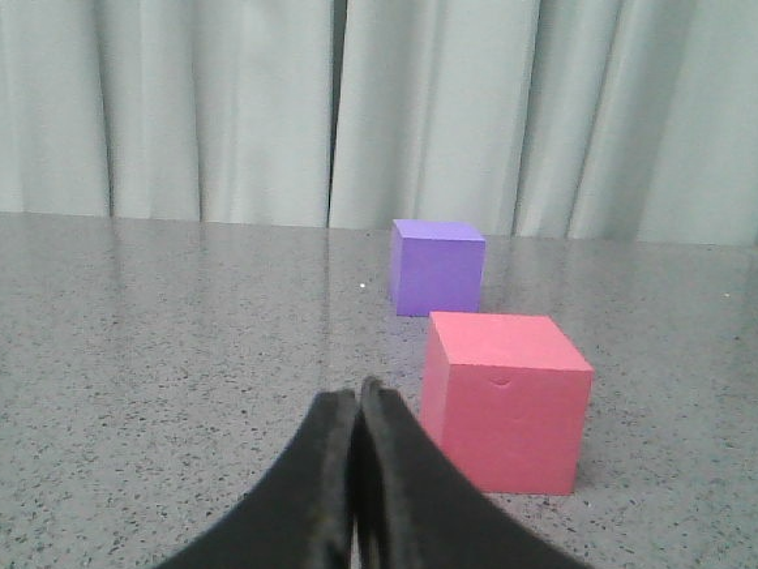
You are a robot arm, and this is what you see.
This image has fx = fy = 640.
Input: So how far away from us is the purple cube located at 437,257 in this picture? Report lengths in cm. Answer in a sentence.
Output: The image puts the purple cube located at 437,257 at a depth of 46.1 cm.
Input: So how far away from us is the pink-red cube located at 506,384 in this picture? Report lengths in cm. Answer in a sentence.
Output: The image puts the pink-red cube located at 506,384 at a depth of 26.1 cm.
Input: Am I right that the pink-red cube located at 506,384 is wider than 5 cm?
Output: yes
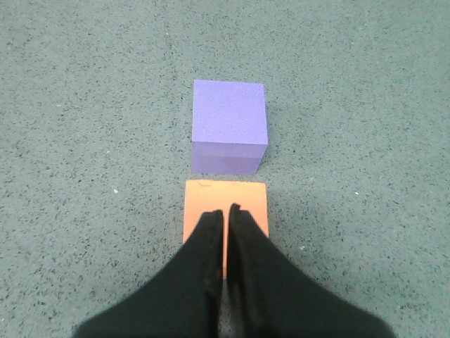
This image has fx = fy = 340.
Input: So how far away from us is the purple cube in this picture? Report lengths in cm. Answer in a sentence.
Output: The image puts the purple cube at a depth of 27.2 cm.
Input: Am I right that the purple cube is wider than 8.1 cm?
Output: no
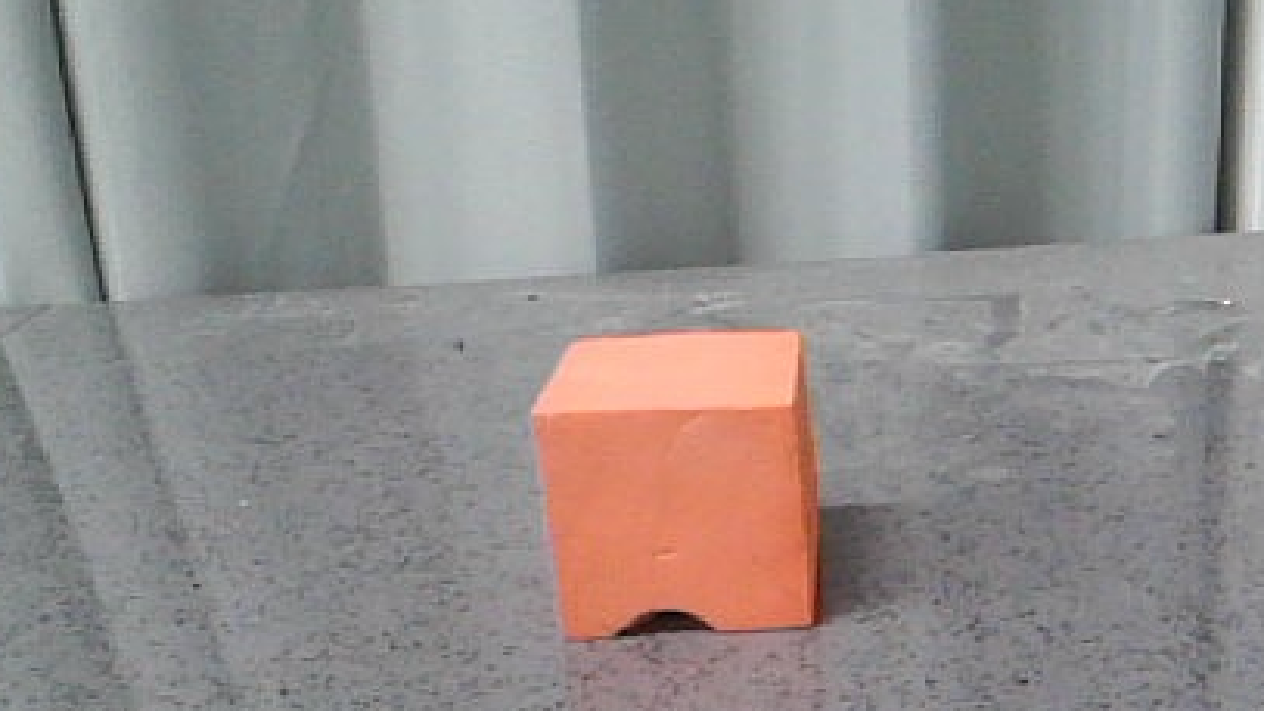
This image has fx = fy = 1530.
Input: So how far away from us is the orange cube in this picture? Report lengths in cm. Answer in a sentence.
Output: The image puts the orange cube at a depth of 35.5 cm.
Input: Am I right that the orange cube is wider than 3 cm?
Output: yes
